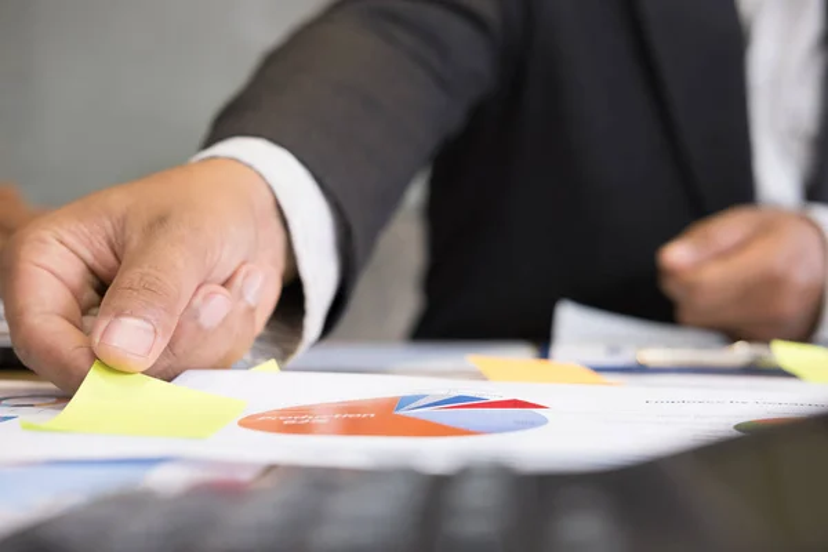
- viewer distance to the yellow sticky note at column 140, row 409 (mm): 415
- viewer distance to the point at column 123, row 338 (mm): 439
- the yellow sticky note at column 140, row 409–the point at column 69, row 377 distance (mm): 55
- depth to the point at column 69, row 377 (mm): 456
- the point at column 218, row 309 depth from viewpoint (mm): 494
